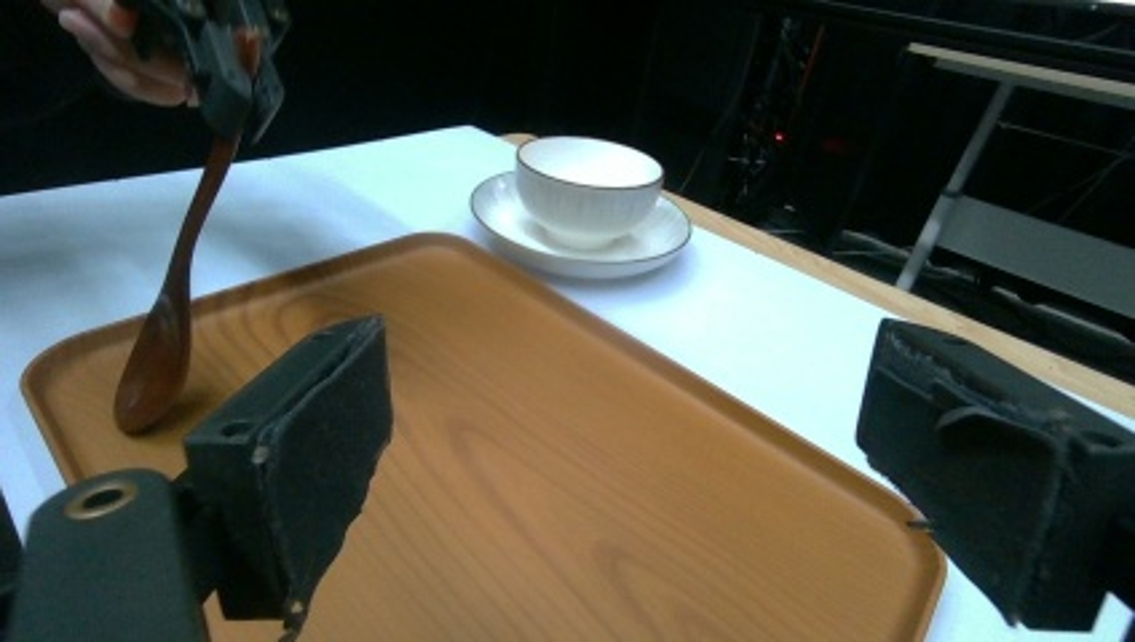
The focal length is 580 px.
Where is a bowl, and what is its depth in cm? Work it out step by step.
Position in the image: (598, 207)
Opposite edges: (517, 192), (659, 192)
Span in the image = 659 - 517 = 142 px
Actual span ~ 10.4 cm
Distance from the camera = focal length * actual span / span in the image = 580 * 10.4 / 142 = 42.5 cm
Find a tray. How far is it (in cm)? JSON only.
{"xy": [600, 509], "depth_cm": 26.2}
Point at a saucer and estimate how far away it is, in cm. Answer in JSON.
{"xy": [643, 247], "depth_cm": 45.8}
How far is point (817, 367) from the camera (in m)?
0.379
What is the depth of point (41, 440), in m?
0.257
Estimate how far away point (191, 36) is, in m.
0.238
